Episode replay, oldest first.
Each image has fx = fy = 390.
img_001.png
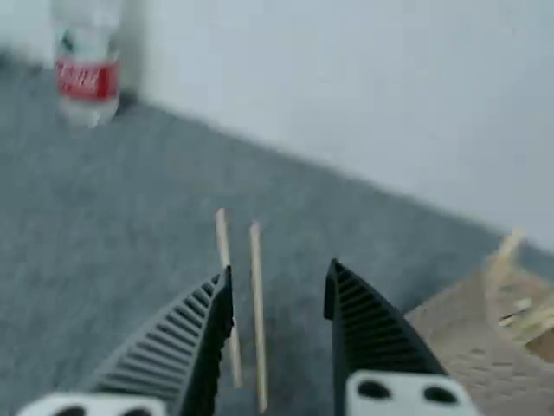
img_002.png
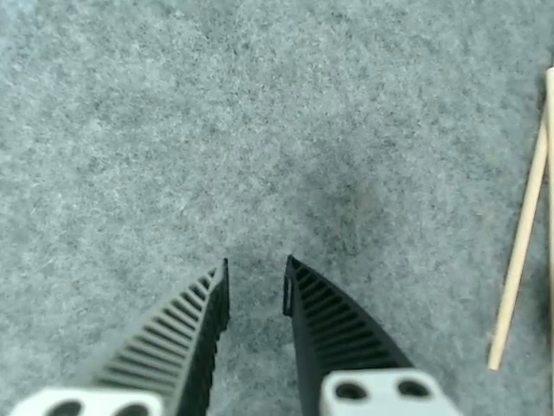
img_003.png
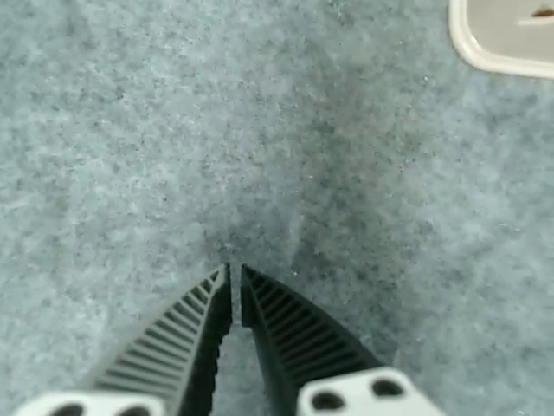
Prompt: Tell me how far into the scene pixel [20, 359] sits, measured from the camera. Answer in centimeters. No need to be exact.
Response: Approximately 17 cm

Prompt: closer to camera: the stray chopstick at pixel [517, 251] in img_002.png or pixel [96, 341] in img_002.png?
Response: Pixel [96, 341] in img_002.png

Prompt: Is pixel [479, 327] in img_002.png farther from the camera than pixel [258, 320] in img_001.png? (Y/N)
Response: N

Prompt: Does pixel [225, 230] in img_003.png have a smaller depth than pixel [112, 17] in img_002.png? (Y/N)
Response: N

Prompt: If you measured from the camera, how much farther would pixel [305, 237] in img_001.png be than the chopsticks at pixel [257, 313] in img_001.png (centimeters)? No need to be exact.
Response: Approximately 7 cm

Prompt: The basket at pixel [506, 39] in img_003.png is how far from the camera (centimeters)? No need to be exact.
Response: Approximately 17 cm

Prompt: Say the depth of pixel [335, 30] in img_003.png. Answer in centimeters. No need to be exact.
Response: Approximately 18 cm

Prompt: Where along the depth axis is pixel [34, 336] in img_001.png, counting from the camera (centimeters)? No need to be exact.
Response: Approximately 31 cm

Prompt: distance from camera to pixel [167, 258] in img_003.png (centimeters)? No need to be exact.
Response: Approximately 18 cm

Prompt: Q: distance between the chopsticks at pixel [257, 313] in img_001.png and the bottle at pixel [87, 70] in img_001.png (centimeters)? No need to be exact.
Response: Approximately 32 cm

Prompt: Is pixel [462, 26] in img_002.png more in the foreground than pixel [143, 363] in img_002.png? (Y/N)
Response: N

